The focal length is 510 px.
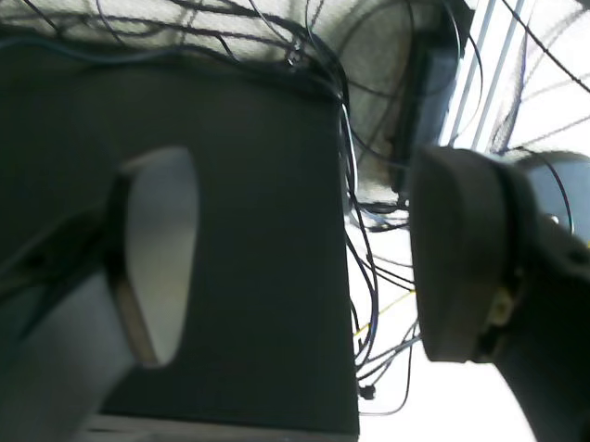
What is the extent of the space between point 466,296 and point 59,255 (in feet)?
0.226

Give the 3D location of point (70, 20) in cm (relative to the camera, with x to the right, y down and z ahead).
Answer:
(-26.3, -23.7, 60.0)

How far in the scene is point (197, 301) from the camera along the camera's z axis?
1.003 ft

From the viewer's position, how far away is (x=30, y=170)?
15.56 inches

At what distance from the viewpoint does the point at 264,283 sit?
12.72 inches

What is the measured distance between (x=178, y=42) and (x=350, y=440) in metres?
0.507

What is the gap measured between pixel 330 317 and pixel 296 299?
24 millimetres

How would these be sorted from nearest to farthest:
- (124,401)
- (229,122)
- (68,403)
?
(68,403)
(124,401)
(229,122)

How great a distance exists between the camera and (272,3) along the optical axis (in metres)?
0.574

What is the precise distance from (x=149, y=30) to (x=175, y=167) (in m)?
0.557

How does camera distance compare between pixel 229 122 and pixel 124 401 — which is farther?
pixel 229 122

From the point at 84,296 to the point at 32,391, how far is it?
0.051ft

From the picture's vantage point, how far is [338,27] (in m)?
0.583

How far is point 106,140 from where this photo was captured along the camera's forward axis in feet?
1.432

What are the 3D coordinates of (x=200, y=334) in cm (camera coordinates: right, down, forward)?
(-5.2, 6.4, 28.8)

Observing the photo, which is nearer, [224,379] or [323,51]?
[224,379]

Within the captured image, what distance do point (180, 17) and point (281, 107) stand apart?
0.606 ft

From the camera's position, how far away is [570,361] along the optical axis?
75 mm

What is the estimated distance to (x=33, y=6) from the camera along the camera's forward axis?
59.3cm

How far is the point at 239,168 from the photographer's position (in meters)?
0.421

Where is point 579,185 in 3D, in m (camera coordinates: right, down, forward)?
(0.398, -0.050, 0.687)

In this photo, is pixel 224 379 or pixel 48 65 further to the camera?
pixel 48 65

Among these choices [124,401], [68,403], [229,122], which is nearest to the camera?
[68,403]
